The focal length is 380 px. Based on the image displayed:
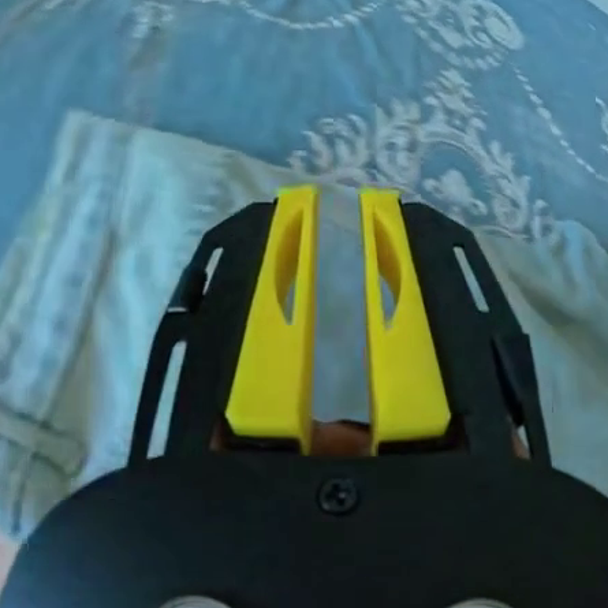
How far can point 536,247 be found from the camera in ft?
1.486

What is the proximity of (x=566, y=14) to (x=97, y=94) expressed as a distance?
44.80 inches

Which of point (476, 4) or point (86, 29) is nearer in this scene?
point (86, 29)

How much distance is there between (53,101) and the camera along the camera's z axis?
1.215 ft

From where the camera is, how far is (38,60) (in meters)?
0.373

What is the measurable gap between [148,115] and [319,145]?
0.209 meters

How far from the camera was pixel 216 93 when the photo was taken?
0.418 m

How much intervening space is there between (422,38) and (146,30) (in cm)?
44.7

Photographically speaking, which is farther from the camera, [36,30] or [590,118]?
[590,118]

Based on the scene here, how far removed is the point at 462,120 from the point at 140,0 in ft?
1.737

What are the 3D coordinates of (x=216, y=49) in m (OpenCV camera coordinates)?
(-0.126, -0.330, 0.431)

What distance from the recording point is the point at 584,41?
661mm

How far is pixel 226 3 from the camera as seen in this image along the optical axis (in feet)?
1.481

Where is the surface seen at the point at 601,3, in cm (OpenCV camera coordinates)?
(98.6, -92.5, 74.2)

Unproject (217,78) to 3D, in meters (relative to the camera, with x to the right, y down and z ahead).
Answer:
(-0.115, -0.276, 0.422)

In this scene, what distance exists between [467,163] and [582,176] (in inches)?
10.49

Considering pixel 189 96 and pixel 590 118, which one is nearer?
pixel 189 96

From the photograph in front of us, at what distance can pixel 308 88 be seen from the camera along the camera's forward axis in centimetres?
44.8

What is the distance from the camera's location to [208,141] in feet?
1.323

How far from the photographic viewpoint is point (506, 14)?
23.55 inches

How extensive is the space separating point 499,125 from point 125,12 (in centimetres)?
60.6
